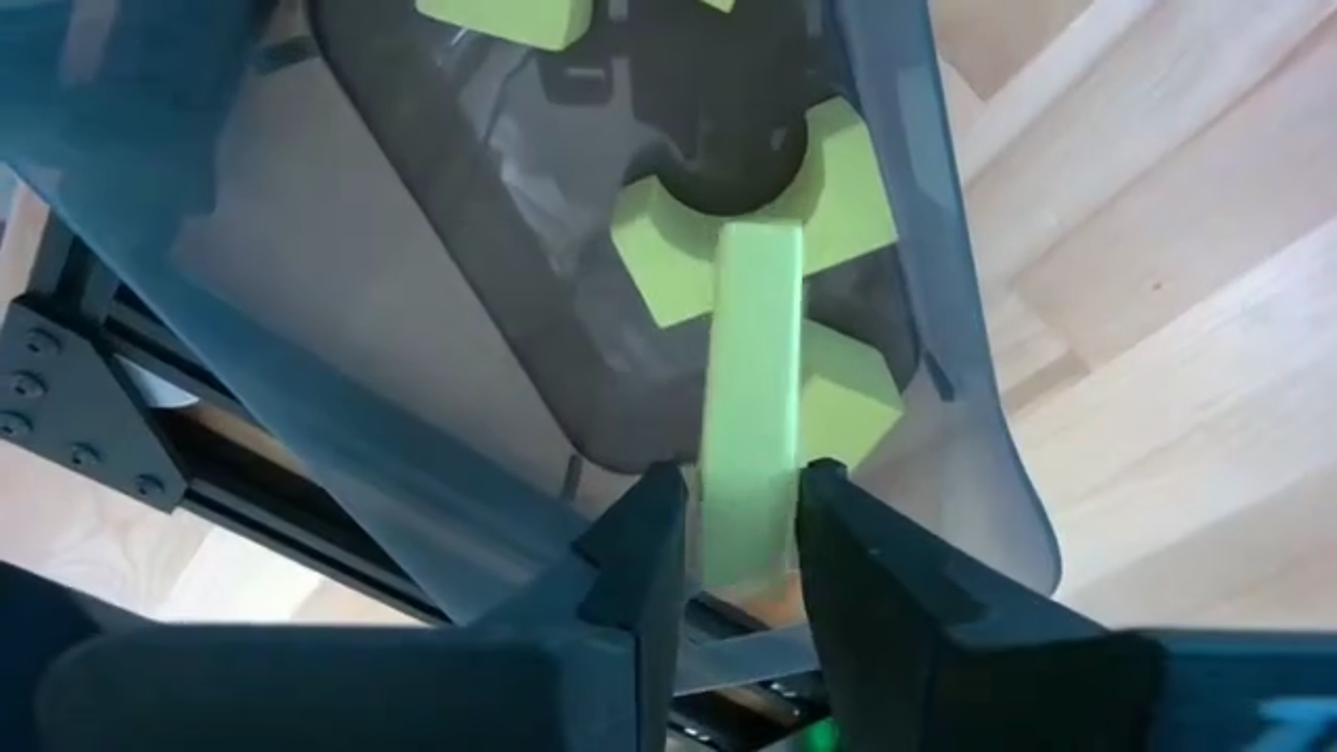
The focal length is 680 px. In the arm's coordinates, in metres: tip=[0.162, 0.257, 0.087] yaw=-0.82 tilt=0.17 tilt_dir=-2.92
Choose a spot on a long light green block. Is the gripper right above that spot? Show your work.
Long light green block: pixel (746, 397)
Spot straight below the gripper: (736, 499)
Error right in the image ≈ 0.001 m
Error up in the image ≈ 0.018 m
Image right, in the arm's axes = (cos(yaw), sin(yaw)) = (cos(-0.82), sin(-0.82)) = (0.682, -0.731)
Image up, in the arm's axes = (-sin(yaw), cos(yaw)) = (0.731, 0.682)
Move = error right × image right + error up × image up = 0.001 × (0.682, -0.731) + 0.018 × (0.731, 0.682) = (0.014, 0.012) m
New position = tip + move = (0.162, 0.257) + (0.014, 0.012) = (0.176, 0.269) m
Length of the move = √(0.014² + 0.012²) = 0.018 m
Lined up (within 0.02 m)? 0.018 < 0.02, so yes
